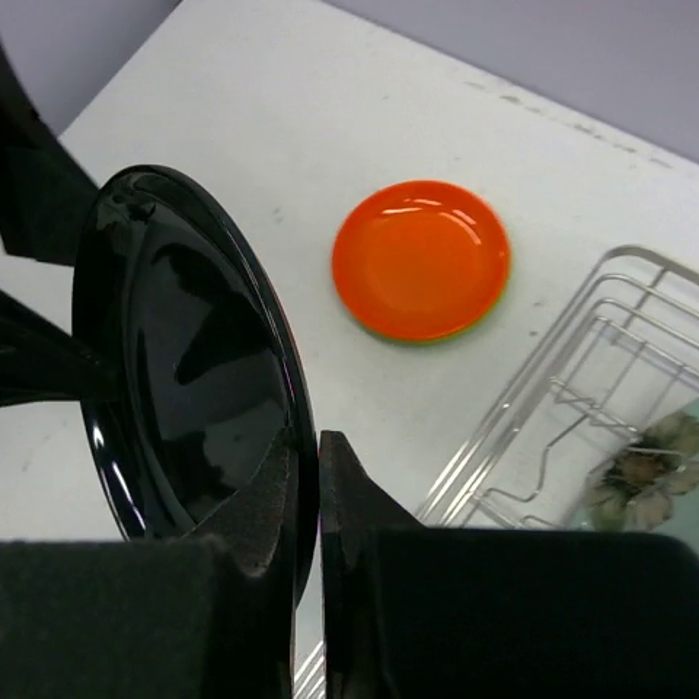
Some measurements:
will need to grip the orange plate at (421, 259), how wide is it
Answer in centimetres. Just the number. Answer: 15.0
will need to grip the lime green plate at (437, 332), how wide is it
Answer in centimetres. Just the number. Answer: 15.0
